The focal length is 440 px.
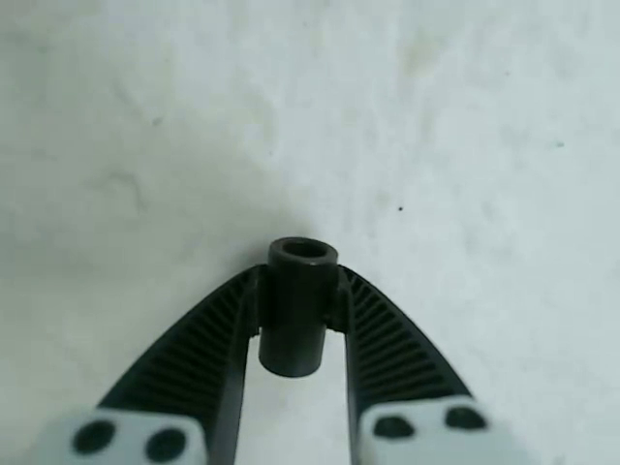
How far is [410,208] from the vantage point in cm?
13.0

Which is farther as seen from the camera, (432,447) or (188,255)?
(188,255)

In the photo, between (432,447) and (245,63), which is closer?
(432,447)

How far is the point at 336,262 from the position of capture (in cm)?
12.1

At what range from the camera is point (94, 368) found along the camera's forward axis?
135mm

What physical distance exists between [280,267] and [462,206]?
0.190 ft

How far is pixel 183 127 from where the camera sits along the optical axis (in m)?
0.121

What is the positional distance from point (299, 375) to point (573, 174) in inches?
3.97

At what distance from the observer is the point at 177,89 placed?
119 mm

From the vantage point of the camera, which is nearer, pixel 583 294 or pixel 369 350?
pixel 369 350

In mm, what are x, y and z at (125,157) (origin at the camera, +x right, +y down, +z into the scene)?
(-54, -21, 122)

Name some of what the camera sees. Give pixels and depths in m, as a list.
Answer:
- black sleeve [297,320]: 0.120 m

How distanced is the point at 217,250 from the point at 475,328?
0.085 m

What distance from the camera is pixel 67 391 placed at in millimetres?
136

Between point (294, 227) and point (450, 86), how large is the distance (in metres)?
0.060

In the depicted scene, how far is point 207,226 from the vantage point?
0.419 feet

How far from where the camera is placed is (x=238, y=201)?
0.127 metres

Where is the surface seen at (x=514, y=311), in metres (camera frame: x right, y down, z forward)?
(0.063, 0.025, 0.140)
